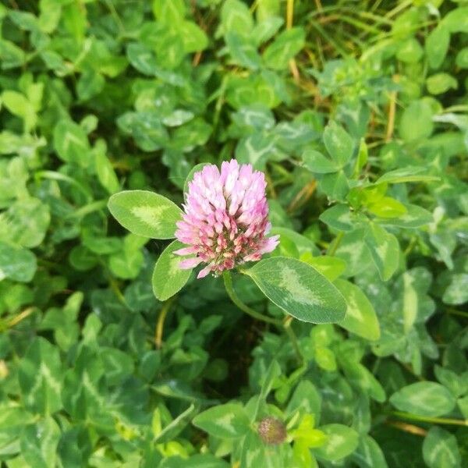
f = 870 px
Operator: What does the pink flower head located at 225,218 measure across? Tell me briefly.
Robot: 2.6 centimeters, roughly.
Operator: Determine the distance from the green stalk located at 261,316 to the pink flower head located at 225,218. Tell me briefly.
Robot: 5.2 centimeters or so.
Operator: how big is the green leaflet located at 298,289 lengthwise
Tell me briefly.
Robot: Probably 2.6 centimeters.
Operator: How wide is the green stalk located at 261,316, for grasping purposes? Tell me briefly.
Robot: Probably around 0.2 centimeters.
Operator: Looking at the picture, what's the actual width of the green leaflet located at 298,289? Tell me briefly.
Robot: Just about 1.3 centimeters.
